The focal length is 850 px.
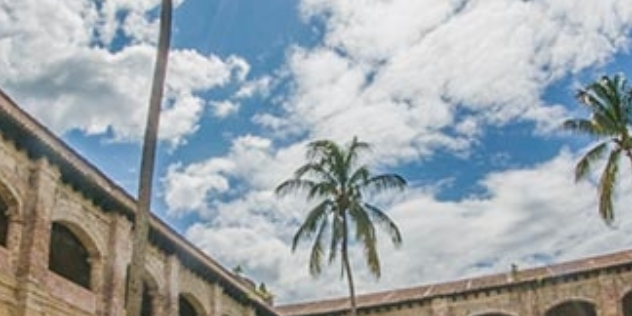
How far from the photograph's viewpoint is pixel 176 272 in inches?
1007

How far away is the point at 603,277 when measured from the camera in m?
32.0

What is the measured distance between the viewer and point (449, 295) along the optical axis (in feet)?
110

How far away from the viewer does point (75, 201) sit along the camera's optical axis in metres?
20.9

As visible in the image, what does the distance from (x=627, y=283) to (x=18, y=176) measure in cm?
2285

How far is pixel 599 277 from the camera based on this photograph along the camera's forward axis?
1262 inches

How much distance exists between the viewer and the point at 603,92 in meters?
28.2

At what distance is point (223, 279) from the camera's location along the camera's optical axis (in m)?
29.1

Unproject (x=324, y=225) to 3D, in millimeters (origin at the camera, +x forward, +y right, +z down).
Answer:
(28449, 290, 2287)

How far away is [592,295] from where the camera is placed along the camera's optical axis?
32202mm

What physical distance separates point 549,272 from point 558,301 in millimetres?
1210

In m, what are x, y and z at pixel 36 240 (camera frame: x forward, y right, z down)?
(18.55, -6.15, 1.84)

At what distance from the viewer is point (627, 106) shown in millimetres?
27866

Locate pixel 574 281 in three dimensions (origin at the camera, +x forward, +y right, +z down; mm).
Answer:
(32447, 9939, 4792)
